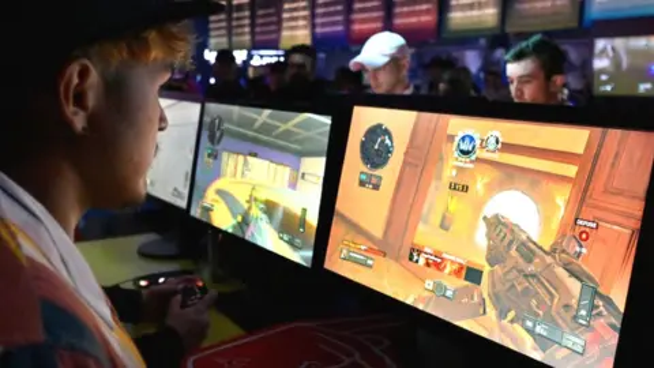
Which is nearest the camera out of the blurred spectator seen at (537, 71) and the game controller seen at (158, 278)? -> The game controller is in front.
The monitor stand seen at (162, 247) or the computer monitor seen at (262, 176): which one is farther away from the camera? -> I'd go with the monitor stand.
